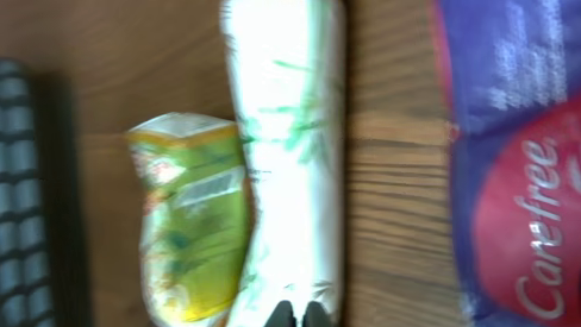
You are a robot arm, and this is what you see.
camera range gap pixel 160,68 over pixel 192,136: 8.6 cm
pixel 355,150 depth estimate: 18.4 cm
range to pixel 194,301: 21.2 cm
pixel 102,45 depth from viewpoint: 33.9 cm
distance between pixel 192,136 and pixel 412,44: 11.3 cm
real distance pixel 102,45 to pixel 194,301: 24.5 cm
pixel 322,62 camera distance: 16.3 cm
